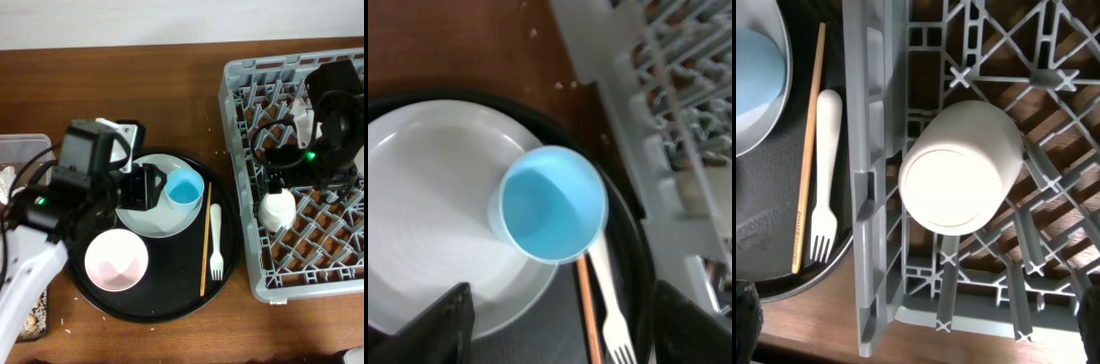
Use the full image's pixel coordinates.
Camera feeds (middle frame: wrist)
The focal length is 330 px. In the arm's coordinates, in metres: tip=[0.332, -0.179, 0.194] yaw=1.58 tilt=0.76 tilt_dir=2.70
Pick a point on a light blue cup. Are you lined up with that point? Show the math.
Light blue cup: at (549, 203)
Where the gripper would land, going straight down: (472, 268)
Error right in the image ≈ 0.061 m
Error up in the image ≈ 0.056 m
Image right, in the arm's axes = (cos(yaw), sin(yaw)) = (cos(1.58), sin(1.58)) = (-0.009, 1.000)
Image up, in the arm's axes = (-sin(yaw), cos(yaw)) = (-1.000, -0.009)
Move = error right × image right + error up × image up = 0.061 × (-0.009, 1.000) + 0.056 × (-1.000, -0.009) = (-0.057, 0.060) m
Target = tip + move = (0.332, -0.179) + (-0.057, 0.060) = (0.275, -0.119) m
Length of the move = √((-0.057)² + 0.060²) = 0.083 m
Lined up (within 0.02 m)? 0.083 ≥ 0.02, so no
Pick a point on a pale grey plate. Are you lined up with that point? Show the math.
Pale grey plate: at (393, 223)
Where the gripper would land, going straight down: (472, 268)
Error right in the image ≈ -0.063 m
Error up in the image ≈ 0.035 m
Image right, in the arm's axes = (cos(yaw), sin(yaw)) = (cos(1.58), sin(1.58)) = (-0.009, 1.000)
Image up, in the arm's axes = (-sin(yaw), cos(yaw)) = (-1.000, -0.009)
Move = error right × image right + error up × image up = -0.063 × (-0.009, 1.000) + 0.035 × (-1.000, -0.009) = (-0.034, -0.063) m
Target = tip + move = (0.332, -0.179) + (-0.034, -0.063) = (0.298, -0.242) m
Length of the move = √((-0.034)² + (-0.063)²) = 0.072 m
Lined up (within 0.02 m)? 0.072 ≥ 0.02, so no
